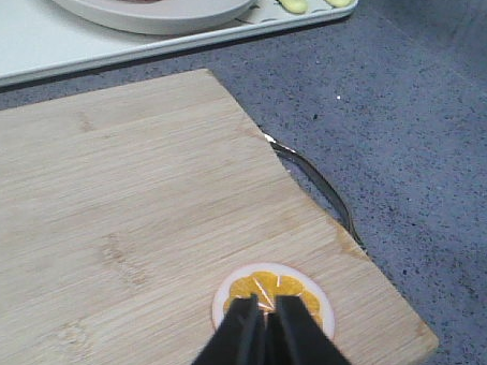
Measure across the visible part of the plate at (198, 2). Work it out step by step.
Real span ≈ 14.5 cm
Opposite edges: (59, 4), (250, 4)
Apparent span = 250 − 59 = 191 px
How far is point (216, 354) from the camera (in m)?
0.093
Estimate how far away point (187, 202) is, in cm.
29.0
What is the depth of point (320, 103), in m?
0.395
